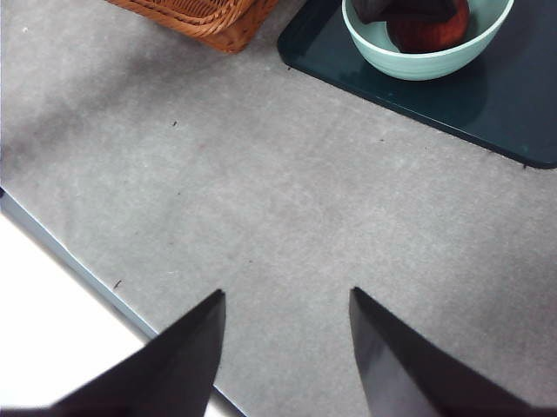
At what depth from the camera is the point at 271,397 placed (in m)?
0.27

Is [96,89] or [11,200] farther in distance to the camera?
[96,89]

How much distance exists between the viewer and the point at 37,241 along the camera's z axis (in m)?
0.37

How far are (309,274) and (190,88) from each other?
0.754ft

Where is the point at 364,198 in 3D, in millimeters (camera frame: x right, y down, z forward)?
(61, -7, 305)

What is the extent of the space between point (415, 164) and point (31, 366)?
351 mm

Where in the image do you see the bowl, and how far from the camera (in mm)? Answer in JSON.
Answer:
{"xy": [426, 60], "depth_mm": 276}

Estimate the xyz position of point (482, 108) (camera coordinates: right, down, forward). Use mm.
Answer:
(151, -76, 303)

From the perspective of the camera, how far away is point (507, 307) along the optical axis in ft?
0.83

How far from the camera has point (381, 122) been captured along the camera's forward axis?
32.6 centimetres

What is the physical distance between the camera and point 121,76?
42.9 centimetres

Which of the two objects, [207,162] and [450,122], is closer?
[450,122]

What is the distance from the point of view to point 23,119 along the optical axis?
44.4 cm

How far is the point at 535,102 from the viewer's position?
0.29 metres

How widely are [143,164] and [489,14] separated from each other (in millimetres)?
318

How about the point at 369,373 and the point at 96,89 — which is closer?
the point at 369,373

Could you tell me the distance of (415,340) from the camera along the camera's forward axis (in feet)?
0.29

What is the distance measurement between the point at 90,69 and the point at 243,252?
29.9 centimetres
